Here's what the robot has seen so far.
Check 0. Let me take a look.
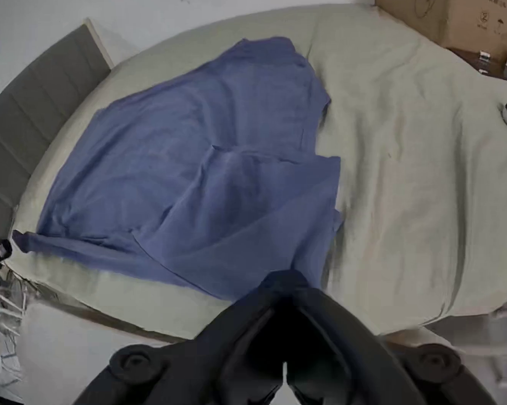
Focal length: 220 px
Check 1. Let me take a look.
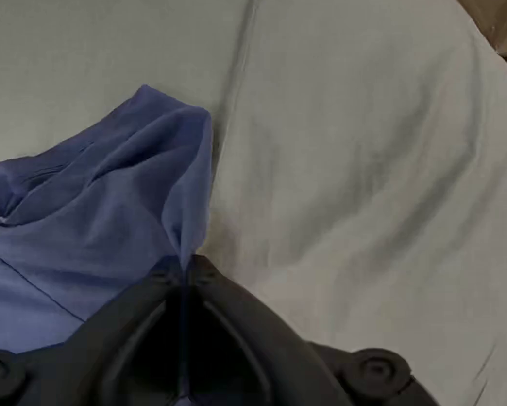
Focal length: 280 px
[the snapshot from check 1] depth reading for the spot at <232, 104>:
18cm.
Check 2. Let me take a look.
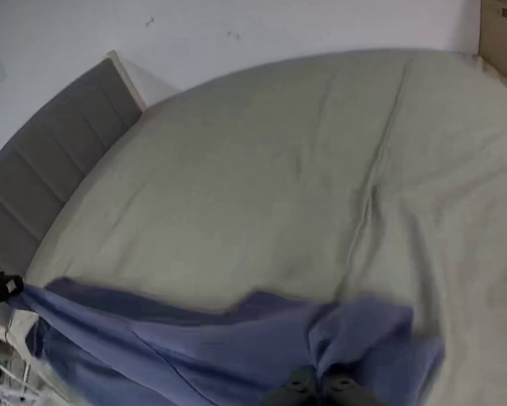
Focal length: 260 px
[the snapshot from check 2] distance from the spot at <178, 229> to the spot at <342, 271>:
26cm.
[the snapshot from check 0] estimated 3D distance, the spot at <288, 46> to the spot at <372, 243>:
43cm.
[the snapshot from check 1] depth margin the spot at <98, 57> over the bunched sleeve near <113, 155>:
3cm.
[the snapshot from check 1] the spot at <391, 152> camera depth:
18cm.
